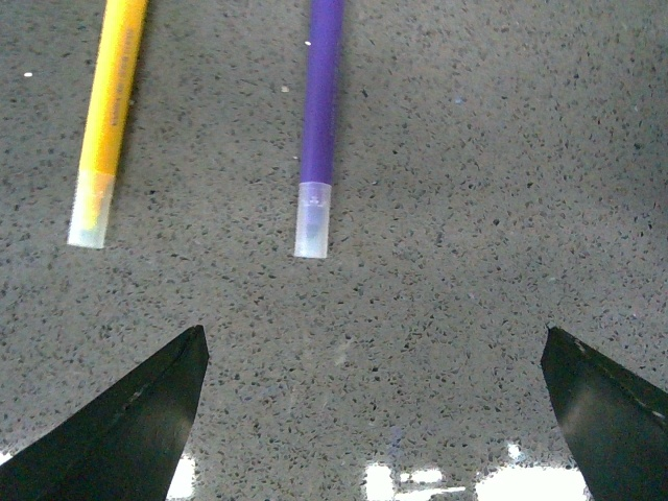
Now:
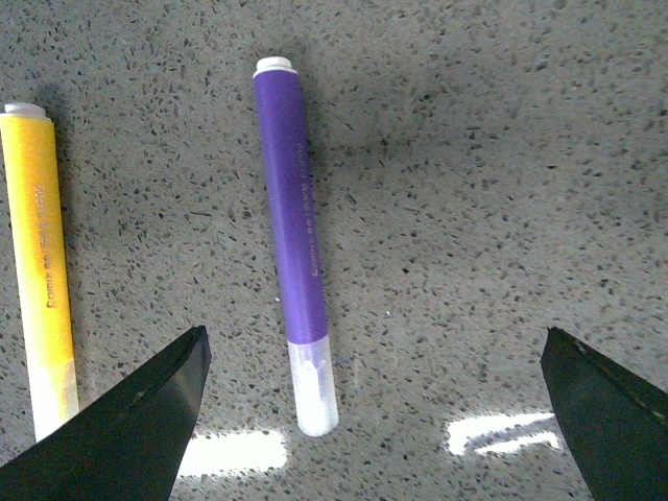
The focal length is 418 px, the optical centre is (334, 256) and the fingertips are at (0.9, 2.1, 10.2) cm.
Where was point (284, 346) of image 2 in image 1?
[293, 194]
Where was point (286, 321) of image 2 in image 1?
[301, 168]
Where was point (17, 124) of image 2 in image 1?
out of view
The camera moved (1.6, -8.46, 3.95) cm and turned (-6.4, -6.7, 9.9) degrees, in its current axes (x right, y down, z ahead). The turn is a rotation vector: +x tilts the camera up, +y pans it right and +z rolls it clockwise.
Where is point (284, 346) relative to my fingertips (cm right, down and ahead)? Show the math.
Same point in image 1: (293, 194)
Lens distortion: small
Corrected for the turn = (293, 194) rotated by (6.4, 6.7, -9.9) degrees = (327, 150)
Disparity in y = 150 − 346 = -196 px
Pixels from centre = 150 − 256 = -106 px
Depth = (focal length × move down − pixels from centre × move ahead) / disparity = (418 × (-8.46) − (-106) × 3.95) / (-196) = (-3536.28 − (-418.7)) / (-196) = -3117.58 / (-196) = 15.9 cm
Right of the camera = (x − centre x) × depth / focal length = (284 − 334) × 15.9 / 418 = -1.9 cm
Down from the camera = (y − centre y) × depth / focal length = (346 − 256) × 15.9 / 418 = 3.4 cm
From the fingertips = (right, down, depth) − fingertips = (-1.9, 3.4, 15.9) − (0.9, 2.1, 10.2) = (-2.8, 1.3, 5.7) cm
If I closed now, would that point be between the fingertips? no
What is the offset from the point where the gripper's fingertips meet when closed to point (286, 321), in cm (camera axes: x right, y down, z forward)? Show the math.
Same point in image 1: (301, 168)
Lens distortion: small
Corrected for the turn = (301, 168) rotated by (6.4, 6.7, -9.9) degrees = (330, 122)
Disparity in y = 122 − 321 = -199 px
Pixels from centre = 122 − 256 = -134 px
Depth = (focal length × move down − pixels from centre × move ahead) / disparity = (418 × (-8.46) − (-134) × 3.95) / (-199) = (-3536.28 − (-529.3)) / (-199) = -3006.98 / (-199) = 15.1 cm
Right of the camera = (x − centre x) × depth / focal length = (286 − 334) × 15.1 / 418 = -1.7 cm
Down from the camera = (y − centre y) × depth / focal length = (321 − 256) × 15.1 / 418 = 2.3 cm
From the fingertips = (right, down, depth) − fingertips = (-1.7, 2.3, 15.1) − (0.9, 2.1, 10.2) = (-2.6, 0.2, 4.9) cm
If I closed now, would that point be between the fingertips? no
